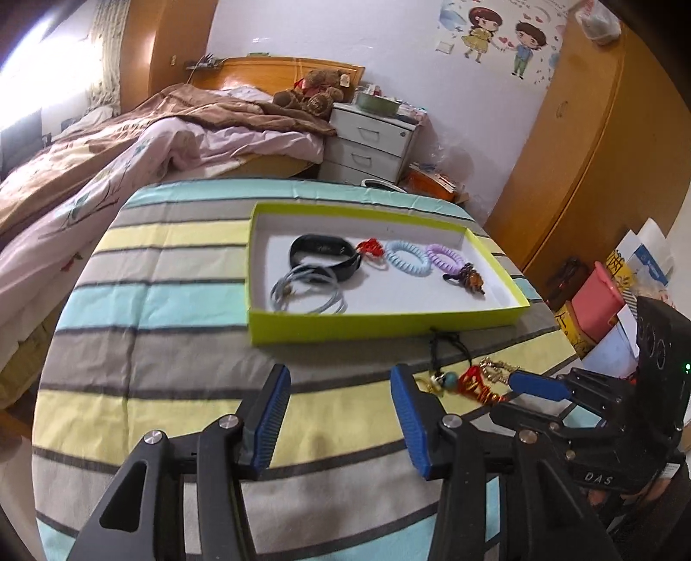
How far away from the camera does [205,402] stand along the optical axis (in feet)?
0.455

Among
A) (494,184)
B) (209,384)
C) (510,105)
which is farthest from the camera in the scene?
(494,184)

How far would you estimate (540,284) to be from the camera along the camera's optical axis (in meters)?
0.840

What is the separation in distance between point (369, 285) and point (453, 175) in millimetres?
1540

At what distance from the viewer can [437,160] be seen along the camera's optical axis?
1.340 metres

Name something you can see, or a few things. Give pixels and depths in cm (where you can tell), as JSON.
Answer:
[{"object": "red knot", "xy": [370, 248], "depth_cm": 26.6}, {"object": "white nightstand", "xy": [372, 143], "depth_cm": 106.2}, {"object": "purple coil tie", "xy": [445, 258]}, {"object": "blue coil tie", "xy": [408, 258]}, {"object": "bed", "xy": [130, 143]}, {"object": "black band", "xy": [324, 255]}]

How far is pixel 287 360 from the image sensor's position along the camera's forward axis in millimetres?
175

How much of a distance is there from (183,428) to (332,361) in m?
0.111

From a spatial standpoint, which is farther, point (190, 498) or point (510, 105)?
point (510, 105)

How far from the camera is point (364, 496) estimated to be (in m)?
0.124

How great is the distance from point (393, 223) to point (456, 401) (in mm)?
215

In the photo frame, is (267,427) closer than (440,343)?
Yes

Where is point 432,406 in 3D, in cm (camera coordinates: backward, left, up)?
(-8.6, -3.2, -3.7)

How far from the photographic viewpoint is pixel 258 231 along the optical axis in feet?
0.868

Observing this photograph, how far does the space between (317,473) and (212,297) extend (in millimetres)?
151

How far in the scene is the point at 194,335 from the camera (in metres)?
0.168

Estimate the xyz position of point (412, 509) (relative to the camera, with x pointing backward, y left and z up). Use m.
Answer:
(-0.121, -0.042, -0.126)

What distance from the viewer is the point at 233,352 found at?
0.552 ft
